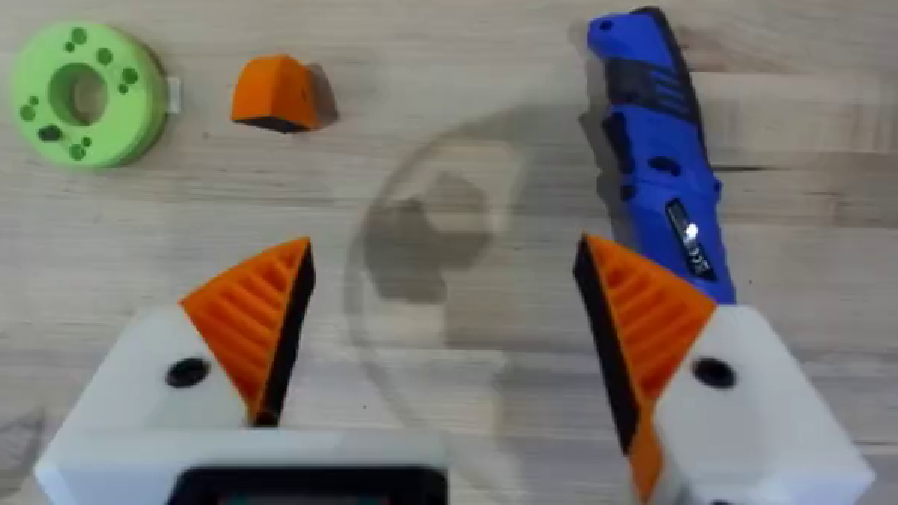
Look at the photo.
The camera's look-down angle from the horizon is 82 degrees.
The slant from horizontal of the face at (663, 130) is 7 degrees.
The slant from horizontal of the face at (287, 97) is 88 degrees.
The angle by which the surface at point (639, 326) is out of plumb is 23 degrees.
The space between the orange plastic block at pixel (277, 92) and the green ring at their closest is 0.079 m.
